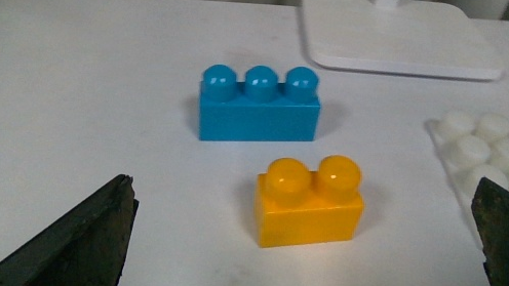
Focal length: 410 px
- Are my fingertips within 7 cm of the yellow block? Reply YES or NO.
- NO
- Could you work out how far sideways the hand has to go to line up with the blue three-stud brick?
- 1.2 cm left
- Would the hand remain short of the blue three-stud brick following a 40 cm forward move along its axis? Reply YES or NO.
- NO
